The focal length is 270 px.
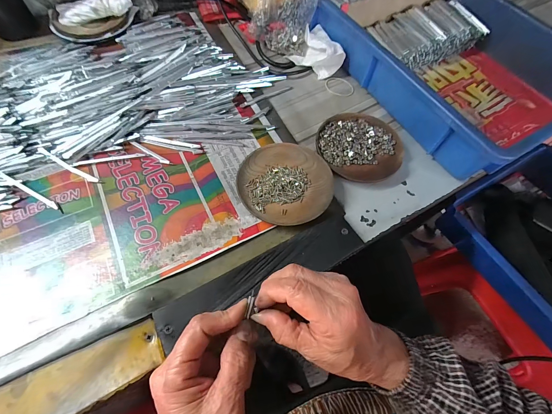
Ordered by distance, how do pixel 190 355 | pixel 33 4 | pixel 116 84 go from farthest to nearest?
pixel 33 4, pixel 116 84, pixel 190 355

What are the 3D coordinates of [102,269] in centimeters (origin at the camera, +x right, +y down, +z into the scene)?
(-18.3, 6.6, 28.2)

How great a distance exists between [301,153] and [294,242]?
0.404 ft

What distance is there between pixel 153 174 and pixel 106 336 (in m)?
0.187

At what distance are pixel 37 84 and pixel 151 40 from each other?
165 millimetres

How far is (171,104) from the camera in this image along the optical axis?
14.72 inches

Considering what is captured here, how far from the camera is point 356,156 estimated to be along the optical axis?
1.194 feet

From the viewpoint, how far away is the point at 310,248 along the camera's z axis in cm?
30.1

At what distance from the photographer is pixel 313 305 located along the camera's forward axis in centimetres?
18.9

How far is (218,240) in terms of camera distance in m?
0.303

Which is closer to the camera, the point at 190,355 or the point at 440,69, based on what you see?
the point at 190,355

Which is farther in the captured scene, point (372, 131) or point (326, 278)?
point (372, 131)

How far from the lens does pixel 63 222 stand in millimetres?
304

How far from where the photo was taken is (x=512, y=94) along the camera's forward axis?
0.454m

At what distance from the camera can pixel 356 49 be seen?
1.337ft

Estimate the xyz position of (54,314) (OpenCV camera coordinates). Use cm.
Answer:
(-21.3, 10.4, 25.9)

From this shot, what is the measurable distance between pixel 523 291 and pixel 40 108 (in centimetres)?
72.0

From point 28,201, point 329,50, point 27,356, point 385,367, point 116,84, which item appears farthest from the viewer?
point 329,50

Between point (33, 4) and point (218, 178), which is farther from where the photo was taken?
point (33, 4)

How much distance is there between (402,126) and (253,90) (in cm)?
23.3

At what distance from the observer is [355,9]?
420mm

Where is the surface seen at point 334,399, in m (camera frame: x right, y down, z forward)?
(0.073, 0.238, 0.332)

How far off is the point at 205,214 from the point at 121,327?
13.8 centimetres
